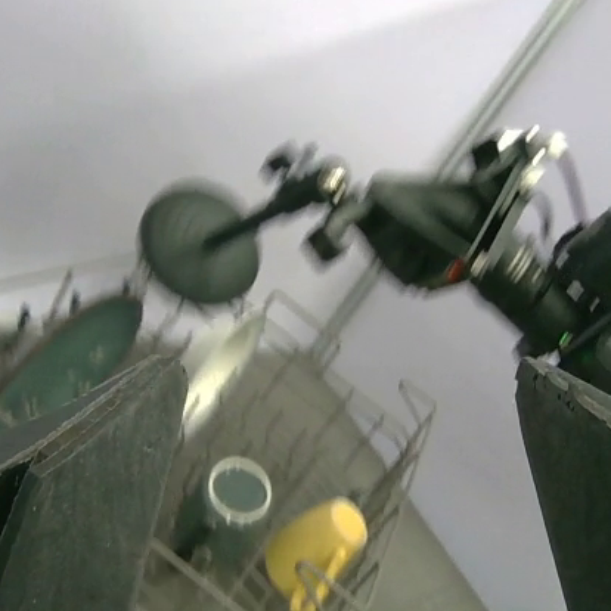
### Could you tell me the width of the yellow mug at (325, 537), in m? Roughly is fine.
I'd put it at 0.12 meters.

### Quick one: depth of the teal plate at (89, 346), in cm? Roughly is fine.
Roughly 64 centimeters from the viewpoint.

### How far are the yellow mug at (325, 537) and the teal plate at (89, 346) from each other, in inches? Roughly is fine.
Roughly 13 inches in a straight line.

